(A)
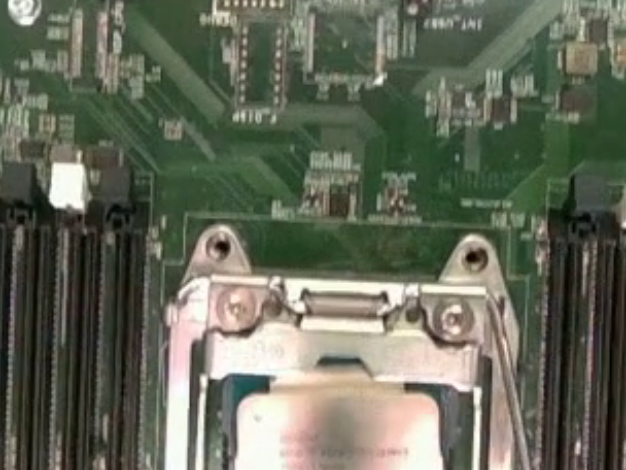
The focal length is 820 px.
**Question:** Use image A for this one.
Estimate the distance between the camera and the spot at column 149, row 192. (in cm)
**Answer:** 18.0 centimeters.

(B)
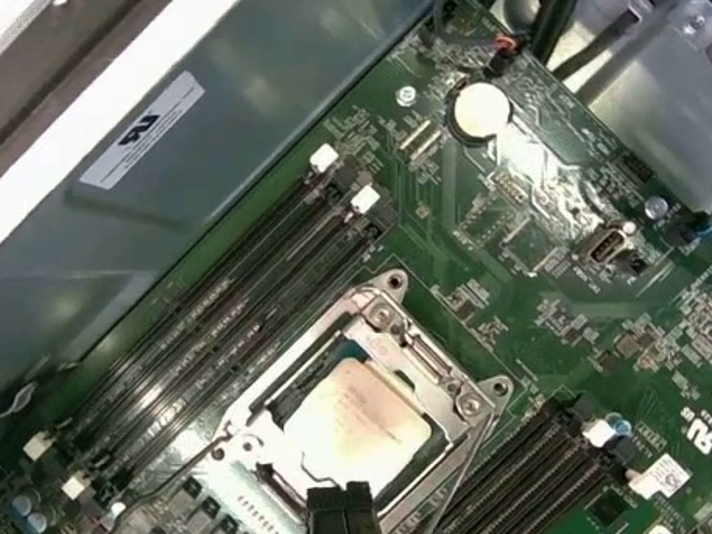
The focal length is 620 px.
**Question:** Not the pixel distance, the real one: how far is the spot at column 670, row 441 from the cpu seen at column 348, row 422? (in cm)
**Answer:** 12.0 centimeters.

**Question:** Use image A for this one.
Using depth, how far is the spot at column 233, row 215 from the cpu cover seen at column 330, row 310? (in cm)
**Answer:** 3.0 centimeters.

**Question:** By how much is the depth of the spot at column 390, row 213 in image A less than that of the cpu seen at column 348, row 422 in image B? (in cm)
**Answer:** 4.5 centimeters.

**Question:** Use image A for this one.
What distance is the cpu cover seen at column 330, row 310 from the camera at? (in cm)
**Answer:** 17.5 centimeters.

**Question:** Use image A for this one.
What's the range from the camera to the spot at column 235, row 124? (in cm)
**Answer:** 18.0 centimeters.

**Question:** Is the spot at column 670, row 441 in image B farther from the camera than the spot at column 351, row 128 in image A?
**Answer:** Yes.

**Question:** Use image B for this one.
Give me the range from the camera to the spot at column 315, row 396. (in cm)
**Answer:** 22.4 centimeters.

